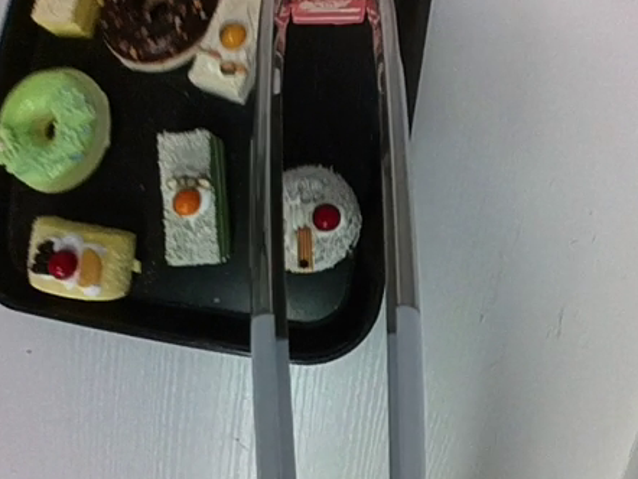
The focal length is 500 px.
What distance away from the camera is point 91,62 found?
0.856ft

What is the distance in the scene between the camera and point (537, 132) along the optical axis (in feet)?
0.873

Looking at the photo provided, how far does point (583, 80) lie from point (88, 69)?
0.297 m

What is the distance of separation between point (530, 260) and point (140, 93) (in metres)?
0.244

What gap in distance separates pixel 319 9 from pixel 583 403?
29.1 centimetres

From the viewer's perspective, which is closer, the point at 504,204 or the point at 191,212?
the point at 191,212

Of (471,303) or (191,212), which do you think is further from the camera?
(471,303)

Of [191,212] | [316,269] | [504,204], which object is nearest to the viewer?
[191,212]

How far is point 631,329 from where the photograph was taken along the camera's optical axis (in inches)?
10.86

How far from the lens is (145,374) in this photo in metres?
0.276

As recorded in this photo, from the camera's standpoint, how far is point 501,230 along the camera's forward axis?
271 mm

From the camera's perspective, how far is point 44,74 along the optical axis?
0.233 metres

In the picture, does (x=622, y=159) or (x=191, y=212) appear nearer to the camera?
(x=191, y=212)

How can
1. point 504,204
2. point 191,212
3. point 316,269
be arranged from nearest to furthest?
point 191,212
point 316,269
point 504,204

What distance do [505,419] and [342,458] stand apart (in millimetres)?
105

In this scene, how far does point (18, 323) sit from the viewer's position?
274 millimetres

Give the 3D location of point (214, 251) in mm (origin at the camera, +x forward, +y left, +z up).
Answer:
(236, 50, -6)

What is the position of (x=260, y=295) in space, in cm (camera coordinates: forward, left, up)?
(8.0, 1.0, -0.9)

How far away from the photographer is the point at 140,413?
278 millimetres

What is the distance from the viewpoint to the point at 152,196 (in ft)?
0.877

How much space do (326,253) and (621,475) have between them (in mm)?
276

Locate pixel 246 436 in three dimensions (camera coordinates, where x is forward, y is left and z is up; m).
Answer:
(0.279, 0.045, -0.117)

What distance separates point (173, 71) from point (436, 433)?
10.34 inches
